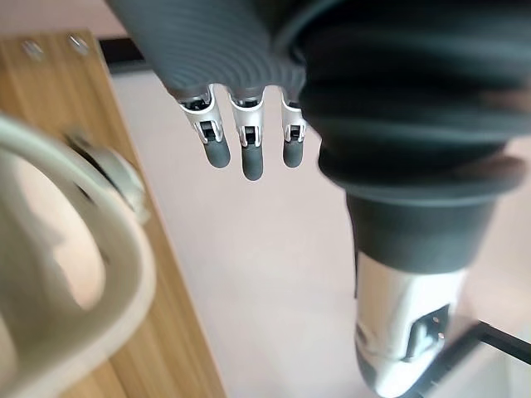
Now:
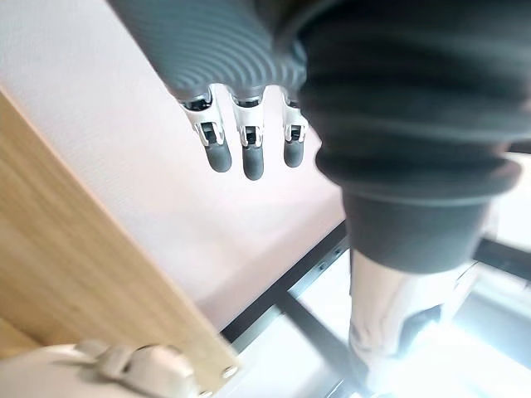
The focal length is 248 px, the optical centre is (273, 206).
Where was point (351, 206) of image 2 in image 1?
on the gripper
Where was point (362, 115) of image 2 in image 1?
on the gripper
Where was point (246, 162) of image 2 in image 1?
on the gripper
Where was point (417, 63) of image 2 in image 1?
on the gripper
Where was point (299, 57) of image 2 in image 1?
on the gripper
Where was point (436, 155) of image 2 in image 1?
on the gripper
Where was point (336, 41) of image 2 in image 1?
on the gripper
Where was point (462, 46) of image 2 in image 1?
on the gripper
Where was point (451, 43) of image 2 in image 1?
on the gripper
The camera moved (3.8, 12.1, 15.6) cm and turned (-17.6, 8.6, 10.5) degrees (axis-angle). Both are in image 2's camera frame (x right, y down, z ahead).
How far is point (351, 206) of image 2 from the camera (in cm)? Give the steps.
In image 1: it moves with the camera, so can't triangulate
Depth by eye ~ 6.3 cm
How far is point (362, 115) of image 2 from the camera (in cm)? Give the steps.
In image 1: it moves with the camera, so can't triangulate
Depth by eye ~ 4.6 cm
